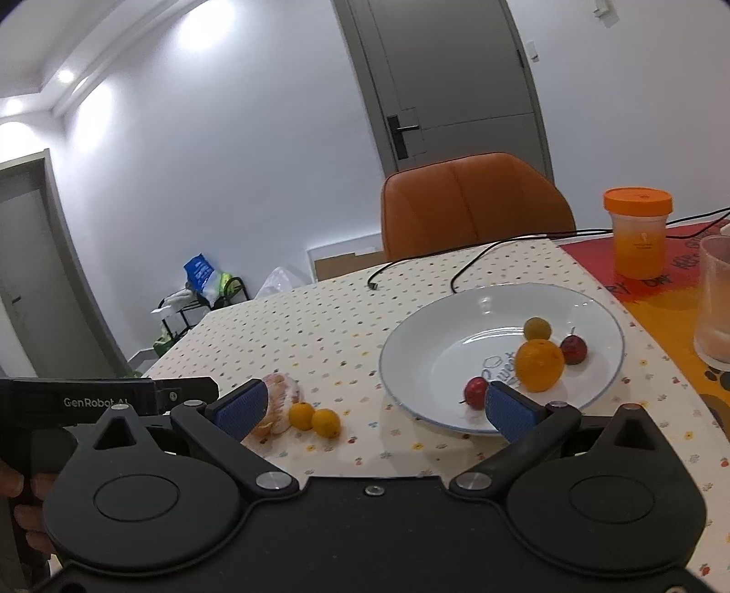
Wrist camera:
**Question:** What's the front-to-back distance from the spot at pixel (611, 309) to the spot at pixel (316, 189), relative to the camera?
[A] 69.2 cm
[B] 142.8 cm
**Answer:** [B] 142.8 cm

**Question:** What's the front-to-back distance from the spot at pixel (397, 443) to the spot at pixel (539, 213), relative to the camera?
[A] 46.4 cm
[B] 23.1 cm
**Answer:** [A] 46.4 cm

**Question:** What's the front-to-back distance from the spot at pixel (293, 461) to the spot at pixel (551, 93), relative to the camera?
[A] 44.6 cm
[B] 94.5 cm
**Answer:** [B] 94.5 cm

